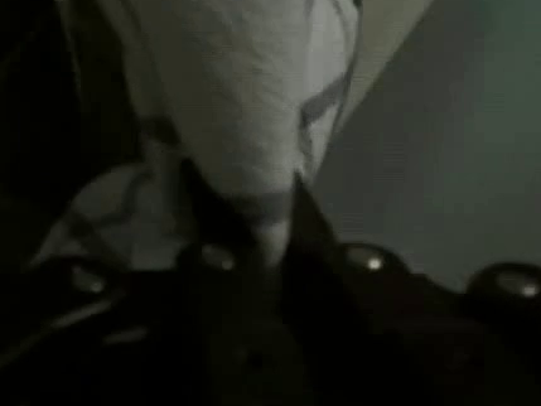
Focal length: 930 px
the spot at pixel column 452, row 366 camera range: 4.1 in
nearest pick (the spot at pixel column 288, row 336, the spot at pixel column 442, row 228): The spot at pixel column 288, row 336
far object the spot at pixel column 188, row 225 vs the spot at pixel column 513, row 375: The spot at pixel column 188, row 225
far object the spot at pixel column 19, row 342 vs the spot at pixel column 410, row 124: The spot at pixel column 410, row 124
